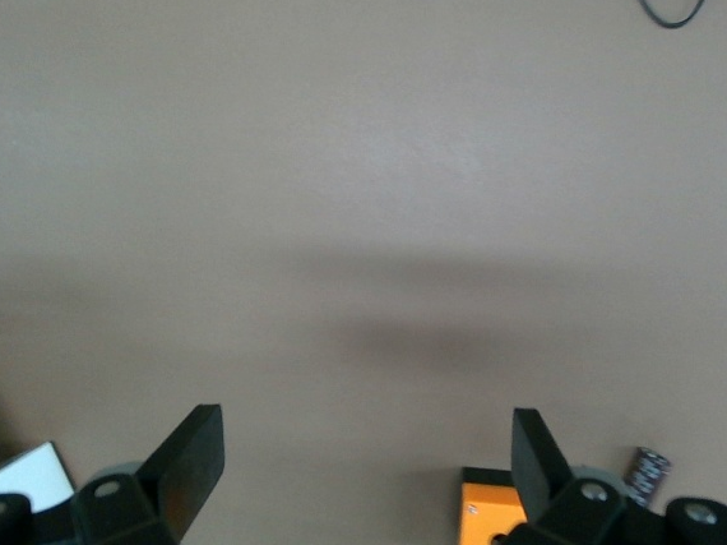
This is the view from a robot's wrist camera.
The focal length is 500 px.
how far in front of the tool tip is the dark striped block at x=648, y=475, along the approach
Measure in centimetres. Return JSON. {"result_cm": 30}
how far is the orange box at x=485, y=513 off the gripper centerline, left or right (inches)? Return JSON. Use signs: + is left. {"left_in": -4}
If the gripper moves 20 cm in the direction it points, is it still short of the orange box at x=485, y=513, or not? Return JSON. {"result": true}
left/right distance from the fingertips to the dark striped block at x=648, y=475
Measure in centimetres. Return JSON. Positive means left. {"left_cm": -26}
